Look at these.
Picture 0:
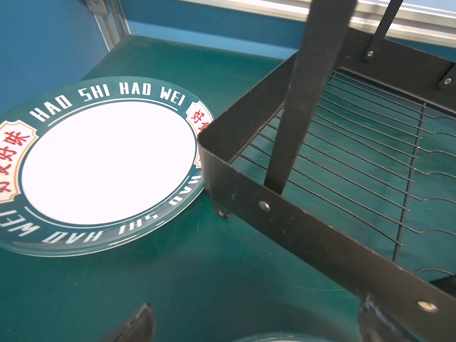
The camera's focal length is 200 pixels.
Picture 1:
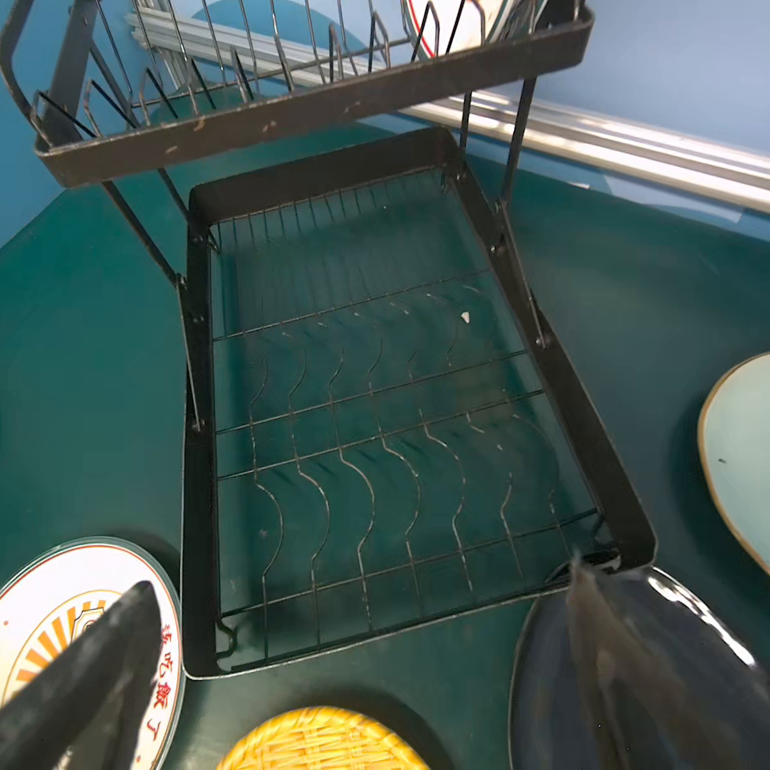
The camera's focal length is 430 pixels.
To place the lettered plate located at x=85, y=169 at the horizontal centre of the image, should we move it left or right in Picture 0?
right
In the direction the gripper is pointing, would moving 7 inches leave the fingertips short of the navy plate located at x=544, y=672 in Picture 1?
No.
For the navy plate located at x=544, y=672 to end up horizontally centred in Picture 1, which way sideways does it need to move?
left
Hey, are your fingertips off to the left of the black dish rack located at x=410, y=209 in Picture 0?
Yes.
